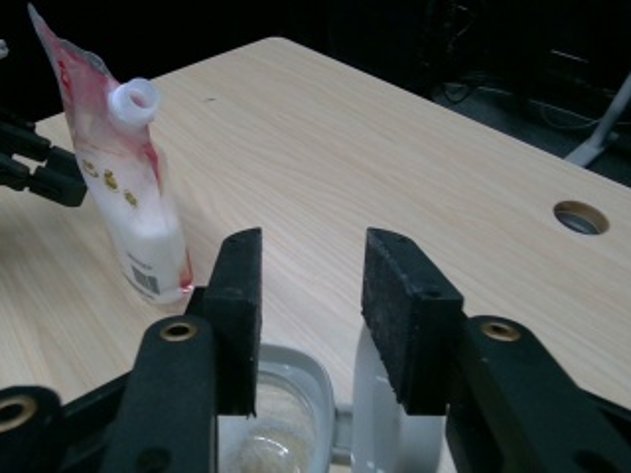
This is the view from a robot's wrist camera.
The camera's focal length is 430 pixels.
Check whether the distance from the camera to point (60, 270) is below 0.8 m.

yes

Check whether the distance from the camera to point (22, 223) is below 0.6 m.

yes

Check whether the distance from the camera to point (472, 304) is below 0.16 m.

no

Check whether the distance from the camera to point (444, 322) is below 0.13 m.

yes

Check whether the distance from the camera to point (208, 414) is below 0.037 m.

no

